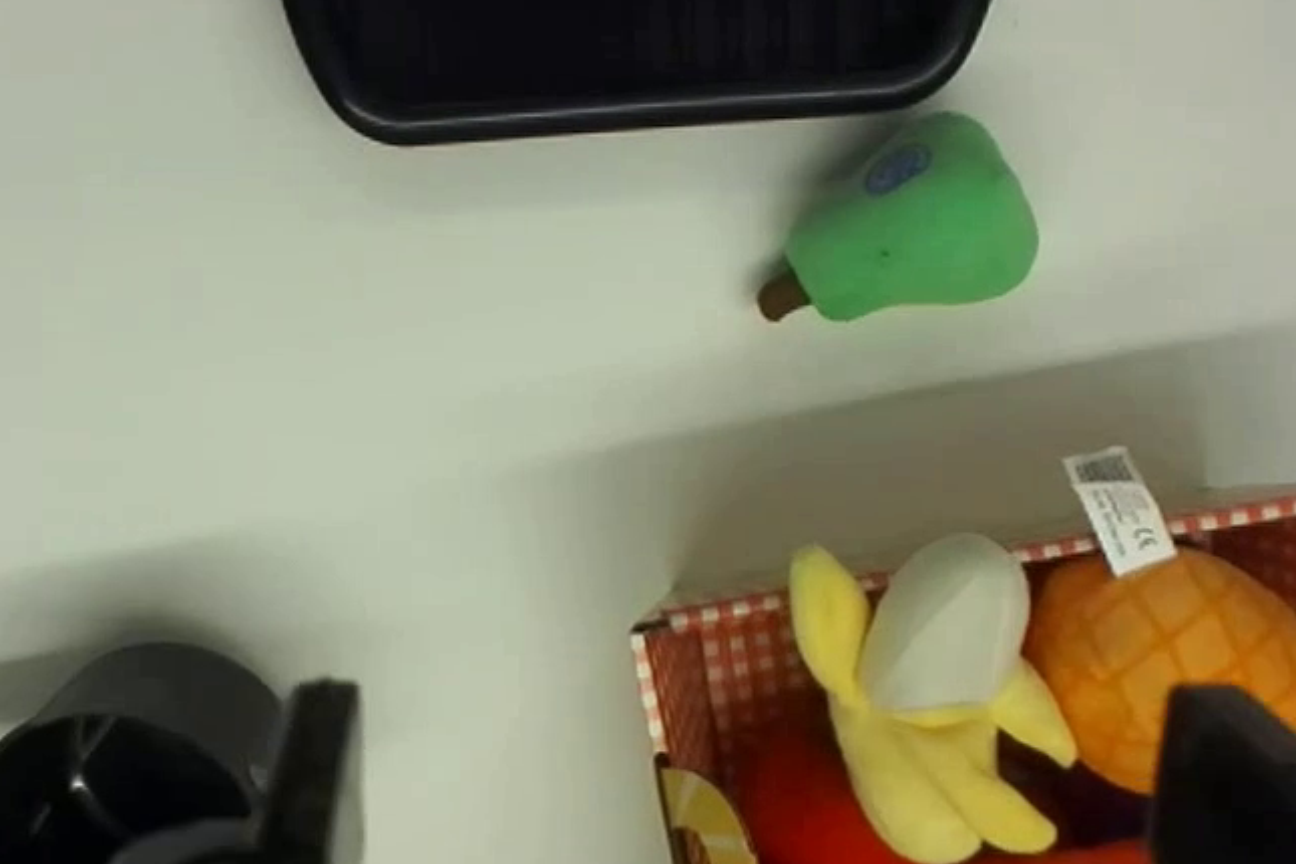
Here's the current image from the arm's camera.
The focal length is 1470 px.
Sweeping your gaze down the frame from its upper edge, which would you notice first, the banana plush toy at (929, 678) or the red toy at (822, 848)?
The banana plush toy.
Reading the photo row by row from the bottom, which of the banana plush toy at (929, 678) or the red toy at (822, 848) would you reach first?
The red toy.
